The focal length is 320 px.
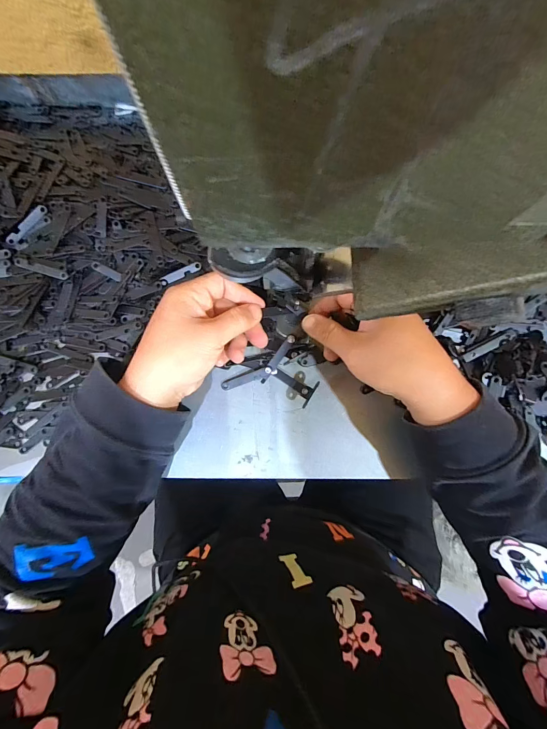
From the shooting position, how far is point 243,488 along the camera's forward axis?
19.49 inches

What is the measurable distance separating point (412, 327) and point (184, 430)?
0.223 m

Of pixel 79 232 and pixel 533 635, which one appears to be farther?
pixel 79 232

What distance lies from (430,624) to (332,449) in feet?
0.487

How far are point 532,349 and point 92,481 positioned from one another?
39.7 cm

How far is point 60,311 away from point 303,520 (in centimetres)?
38.7

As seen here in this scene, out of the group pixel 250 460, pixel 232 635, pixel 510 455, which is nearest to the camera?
pixel 510 455

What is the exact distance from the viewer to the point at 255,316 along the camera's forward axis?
26.7cm

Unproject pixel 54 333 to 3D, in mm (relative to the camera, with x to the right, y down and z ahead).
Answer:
(-220, -31, 317)

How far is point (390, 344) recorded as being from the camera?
0.727 ft

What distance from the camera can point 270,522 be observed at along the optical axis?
412mm

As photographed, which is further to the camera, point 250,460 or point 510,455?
point 250,460

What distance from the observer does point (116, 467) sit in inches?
9.18

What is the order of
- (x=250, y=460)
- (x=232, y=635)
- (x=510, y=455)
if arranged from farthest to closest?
1. (x=250, y=460)
2. (x=232, y=635)
3. (x=510, y=455)

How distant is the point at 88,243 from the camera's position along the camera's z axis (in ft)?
1.038

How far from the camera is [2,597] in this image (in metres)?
0.220

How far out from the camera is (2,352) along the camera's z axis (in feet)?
1.029

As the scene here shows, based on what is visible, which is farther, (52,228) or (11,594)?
(52,228)

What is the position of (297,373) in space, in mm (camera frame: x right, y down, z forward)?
(23, 9, 315)

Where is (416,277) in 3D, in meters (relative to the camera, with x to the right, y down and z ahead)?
(0.063, -0.038, 0.138)

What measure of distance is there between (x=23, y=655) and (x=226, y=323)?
10.17 inches

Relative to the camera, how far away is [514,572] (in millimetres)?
229

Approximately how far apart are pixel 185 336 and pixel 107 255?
15.6 centimetres
